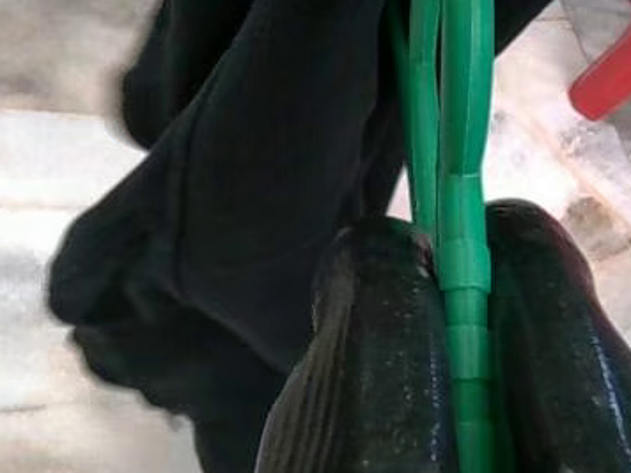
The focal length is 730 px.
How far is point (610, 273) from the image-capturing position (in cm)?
96.8

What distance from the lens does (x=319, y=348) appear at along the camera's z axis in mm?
70

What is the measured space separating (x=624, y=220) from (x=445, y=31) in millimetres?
1030

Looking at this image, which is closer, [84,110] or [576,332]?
[576,332]

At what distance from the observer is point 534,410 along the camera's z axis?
0.195ft

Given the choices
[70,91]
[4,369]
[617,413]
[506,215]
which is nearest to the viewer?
[617,413]

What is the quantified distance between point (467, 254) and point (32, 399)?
2.456 ft

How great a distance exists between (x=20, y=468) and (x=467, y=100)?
74.5 centimetres

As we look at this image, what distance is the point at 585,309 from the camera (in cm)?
6.7

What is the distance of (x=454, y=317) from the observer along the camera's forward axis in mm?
72

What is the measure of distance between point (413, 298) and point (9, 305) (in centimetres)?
77.8

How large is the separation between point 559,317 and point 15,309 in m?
0.786

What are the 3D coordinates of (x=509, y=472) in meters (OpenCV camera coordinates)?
(0.017, 0.020, 0.061)

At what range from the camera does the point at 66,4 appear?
930 mm

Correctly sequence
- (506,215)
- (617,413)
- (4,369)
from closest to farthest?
(617,413)
(506,215)
(4,369)

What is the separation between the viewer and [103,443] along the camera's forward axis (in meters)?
0.745

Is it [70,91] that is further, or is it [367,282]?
[70,91]

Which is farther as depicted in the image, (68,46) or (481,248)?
(68,46)

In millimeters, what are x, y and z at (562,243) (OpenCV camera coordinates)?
(28, 1, 78)

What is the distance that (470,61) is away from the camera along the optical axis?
78 millimetres

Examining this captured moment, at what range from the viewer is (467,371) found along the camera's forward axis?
6.9cm

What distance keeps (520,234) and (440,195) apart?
0.010 metres

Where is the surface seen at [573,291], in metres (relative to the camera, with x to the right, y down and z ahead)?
(0.026, 0.006, 0.069)
